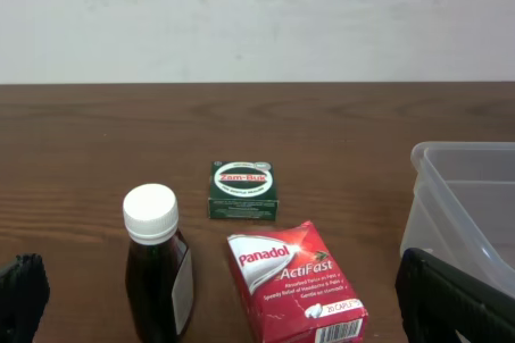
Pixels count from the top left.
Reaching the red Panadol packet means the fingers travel 58 millimeters to the right, 122 millimeters down and 88 millimeters forward.
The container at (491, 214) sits 278 millimeters from the camera.
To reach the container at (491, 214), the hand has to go right.
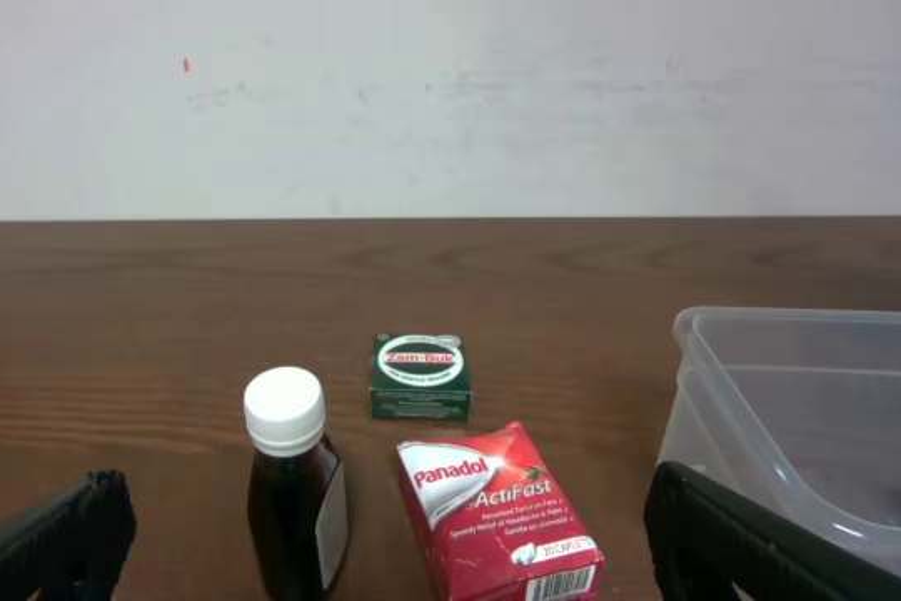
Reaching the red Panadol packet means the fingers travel 58 millimeters to the right, 122 millimeters down and 88 millimeters forward.
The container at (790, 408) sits 277 millimeters from the camera.
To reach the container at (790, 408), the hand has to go right.
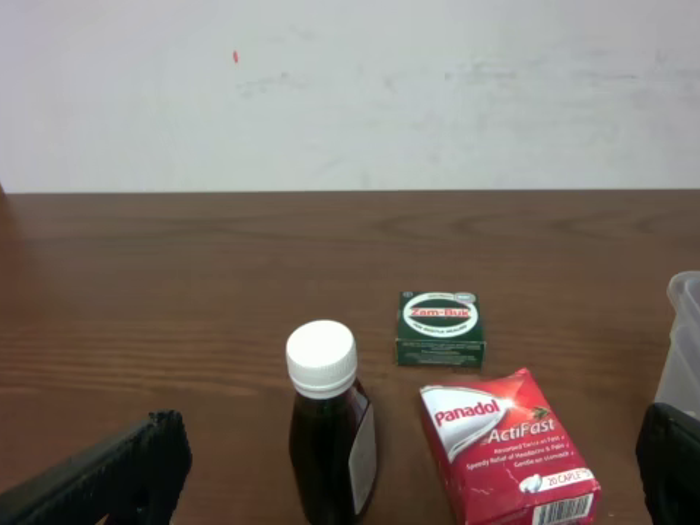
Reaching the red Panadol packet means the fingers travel 58 millimeters to the right, 122 millimeters down and 88 millimeters forward.
